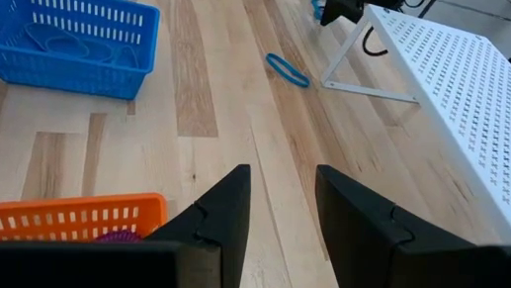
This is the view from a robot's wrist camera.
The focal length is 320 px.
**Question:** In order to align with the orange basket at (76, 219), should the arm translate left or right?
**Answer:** The orange basket at (76, 219)? left.

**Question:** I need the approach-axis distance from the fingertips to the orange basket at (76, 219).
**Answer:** Around 9.3cm forward.

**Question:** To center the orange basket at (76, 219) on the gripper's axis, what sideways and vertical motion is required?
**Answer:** Move the gripper 13.7cm to the left and 8.9cm down.

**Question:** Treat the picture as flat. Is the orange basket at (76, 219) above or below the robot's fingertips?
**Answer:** In the picture, the orange basket at (76, 219) is below the robot's fingertips.

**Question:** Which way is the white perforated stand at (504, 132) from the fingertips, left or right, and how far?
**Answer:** Around 23.5cm to the right.

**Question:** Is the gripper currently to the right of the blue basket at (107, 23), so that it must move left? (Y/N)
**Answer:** Y

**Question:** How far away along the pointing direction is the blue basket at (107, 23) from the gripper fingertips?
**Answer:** Approximately 30.1cm.

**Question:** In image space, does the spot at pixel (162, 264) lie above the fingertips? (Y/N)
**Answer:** N.

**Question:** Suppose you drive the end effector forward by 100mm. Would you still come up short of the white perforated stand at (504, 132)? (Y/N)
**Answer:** Y

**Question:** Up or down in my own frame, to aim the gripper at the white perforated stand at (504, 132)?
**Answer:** Move down.

